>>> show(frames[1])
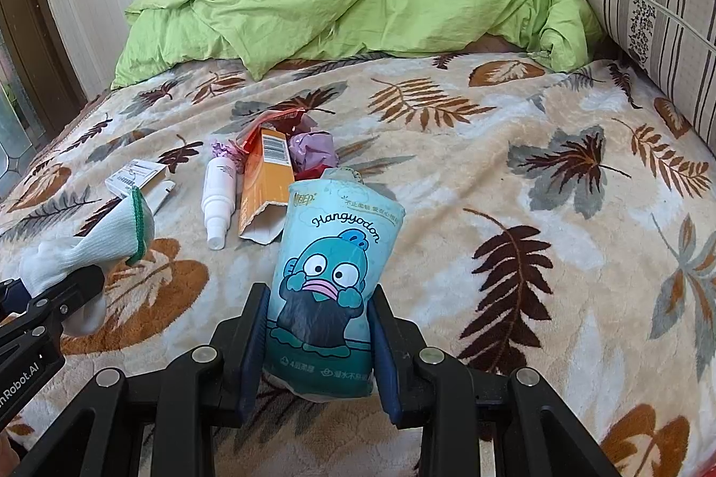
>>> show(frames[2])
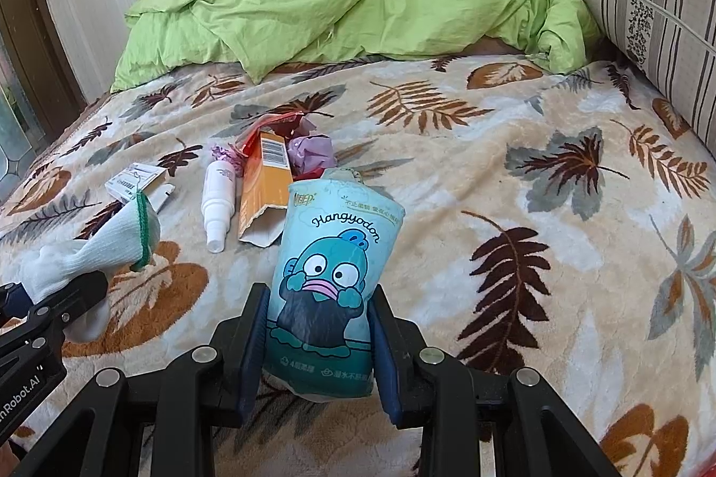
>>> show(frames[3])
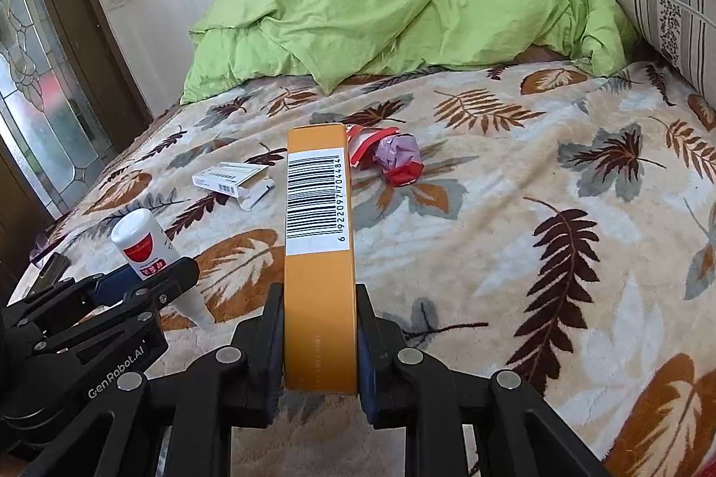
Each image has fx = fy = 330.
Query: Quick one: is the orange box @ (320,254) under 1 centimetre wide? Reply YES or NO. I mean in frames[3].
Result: NO
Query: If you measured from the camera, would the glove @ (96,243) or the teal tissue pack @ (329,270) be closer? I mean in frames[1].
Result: The teal tissue pack
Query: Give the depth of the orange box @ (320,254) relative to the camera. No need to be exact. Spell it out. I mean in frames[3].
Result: Eleven centimetres
